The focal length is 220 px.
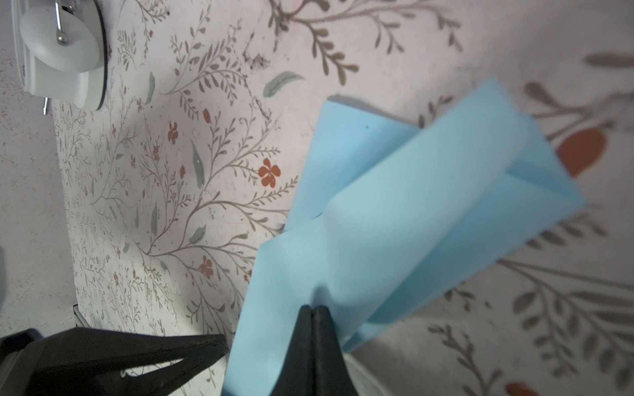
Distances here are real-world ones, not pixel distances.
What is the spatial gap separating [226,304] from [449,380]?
4.89 inches

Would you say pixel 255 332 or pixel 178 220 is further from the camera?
pixel 178 220

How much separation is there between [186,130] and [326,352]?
0.498 ft

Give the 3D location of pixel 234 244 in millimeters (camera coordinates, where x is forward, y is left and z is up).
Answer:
(132, 48, -29)

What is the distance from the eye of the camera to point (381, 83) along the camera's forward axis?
0.075m

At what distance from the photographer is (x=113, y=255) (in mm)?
293

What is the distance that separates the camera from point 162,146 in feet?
0.580

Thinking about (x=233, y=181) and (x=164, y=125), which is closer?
(x=233, y=181)

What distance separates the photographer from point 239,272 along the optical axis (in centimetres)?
13.1

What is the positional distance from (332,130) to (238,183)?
0.066m

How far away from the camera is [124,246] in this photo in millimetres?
258

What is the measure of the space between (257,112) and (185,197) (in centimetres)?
9.4

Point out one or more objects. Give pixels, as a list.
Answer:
- paper plane (395, 223)

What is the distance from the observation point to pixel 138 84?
0.638 ft

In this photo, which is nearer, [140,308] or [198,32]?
[198,32]

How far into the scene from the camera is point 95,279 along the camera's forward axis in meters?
0.372

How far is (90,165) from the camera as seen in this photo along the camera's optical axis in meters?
0.322

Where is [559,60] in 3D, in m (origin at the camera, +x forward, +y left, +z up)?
(0.051, -0.056, 0.029)
